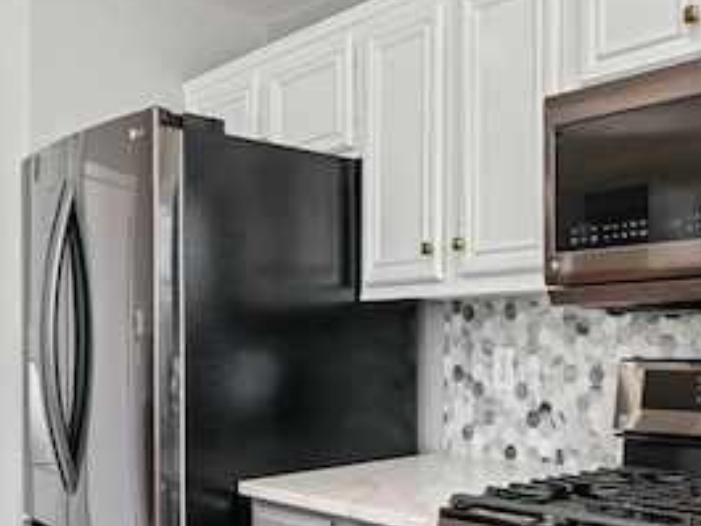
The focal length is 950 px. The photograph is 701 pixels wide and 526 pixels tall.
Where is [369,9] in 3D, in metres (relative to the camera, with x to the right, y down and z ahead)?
(0.06, -0.68, 2.67)

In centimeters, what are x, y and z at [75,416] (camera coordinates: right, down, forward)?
(-71, 41, 267)

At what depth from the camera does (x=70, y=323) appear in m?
2.71

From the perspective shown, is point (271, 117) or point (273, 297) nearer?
point (273, 297)

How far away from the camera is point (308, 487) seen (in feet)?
7.60

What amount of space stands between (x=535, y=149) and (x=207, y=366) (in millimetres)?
954

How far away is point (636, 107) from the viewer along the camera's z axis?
1.87 m

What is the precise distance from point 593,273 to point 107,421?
51.9 inches

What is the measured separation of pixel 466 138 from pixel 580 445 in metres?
0.84

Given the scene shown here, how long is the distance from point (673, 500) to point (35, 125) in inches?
99.9

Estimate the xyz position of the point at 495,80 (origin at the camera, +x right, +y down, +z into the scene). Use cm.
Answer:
(35, -43, 227)

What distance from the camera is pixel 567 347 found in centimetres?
246

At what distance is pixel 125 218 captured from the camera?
98.4 inches

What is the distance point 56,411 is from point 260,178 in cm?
85

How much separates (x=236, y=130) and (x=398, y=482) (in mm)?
1392

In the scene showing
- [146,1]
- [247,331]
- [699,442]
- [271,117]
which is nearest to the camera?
[699,442]

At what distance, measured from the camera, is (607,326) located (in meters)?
2.35

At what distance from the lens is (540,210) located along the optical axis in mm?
2147

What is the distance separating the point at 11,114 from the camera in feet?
11.3

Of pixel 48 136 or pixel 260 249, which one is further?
pixel 48 136

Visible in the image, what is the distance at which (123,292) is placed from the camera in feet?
8.16

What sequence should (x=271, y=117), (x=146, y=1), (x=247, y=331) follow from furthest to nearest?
(x=146, y=1) → (x=271, y=117) → (x=247, y=331)
